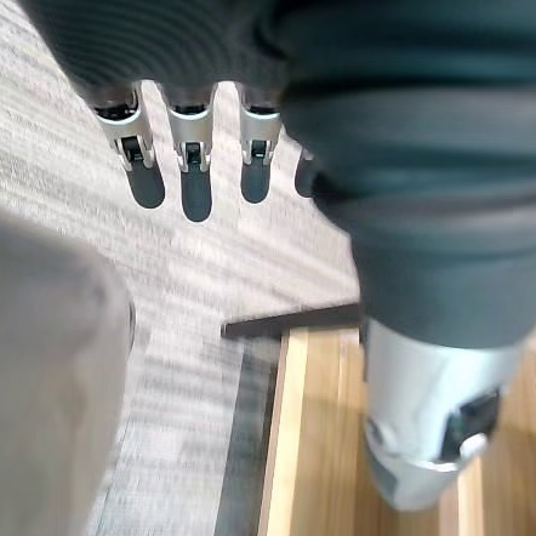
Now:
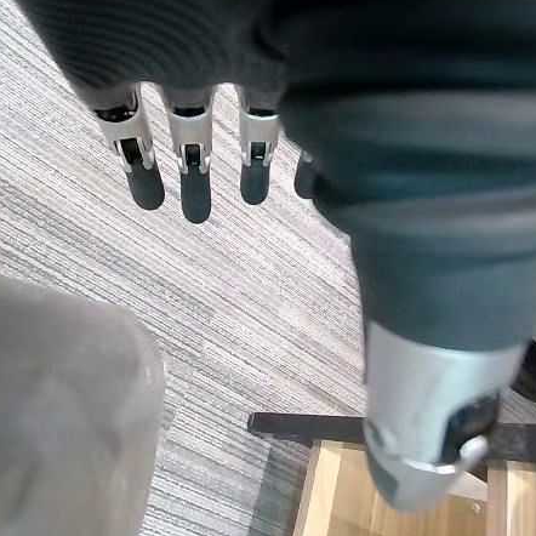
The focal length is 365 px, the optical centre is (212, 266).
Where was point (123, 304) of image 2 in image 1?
[77, 235]
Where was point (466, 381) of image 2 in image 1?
on the gripper
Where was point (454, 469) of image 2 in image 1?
on the gripper
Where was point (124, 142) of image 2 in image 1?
on the gripper
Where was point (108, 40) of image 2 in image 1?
on the gripper
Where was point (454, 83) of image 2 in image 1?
on the gripper
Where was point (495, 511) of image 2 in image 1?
hidden
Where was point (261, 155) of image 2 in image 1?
on the gripper
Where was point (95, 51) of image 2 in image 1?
on the gripper
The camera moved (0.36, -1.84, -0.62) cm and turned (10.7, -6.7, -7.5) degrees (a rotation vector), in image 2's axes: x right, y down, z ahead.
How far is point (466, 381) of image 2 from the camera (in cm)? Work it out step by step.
Match in image 1: it moves with the camera, so can't triangulate
Depth by eye ≈ 5.1 cm
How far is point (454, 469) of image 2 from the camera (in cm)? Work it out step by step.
Match in image 1: it moves with the camera, so can't triangulate
Depth by eye ≈ 6.1 cm
